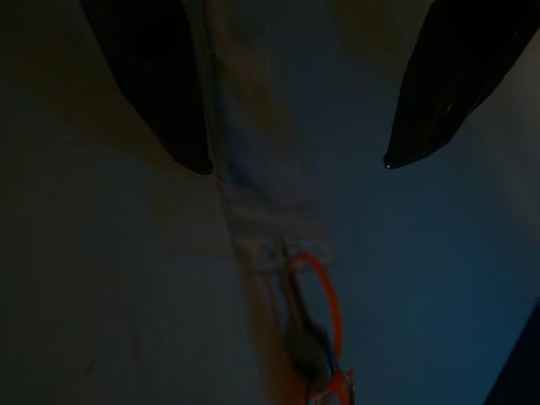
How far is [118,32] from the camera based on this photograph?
63 mm

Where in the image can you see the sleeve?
(252, 193)

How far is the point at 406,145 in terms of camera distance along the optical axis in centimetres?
9.7

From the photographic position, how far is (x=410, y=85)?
8.9cm

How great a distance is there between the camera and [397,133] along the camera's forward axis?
0.328ft

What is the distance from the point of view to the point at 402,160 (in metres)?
0.103

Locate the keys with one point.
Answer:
(316, 330)
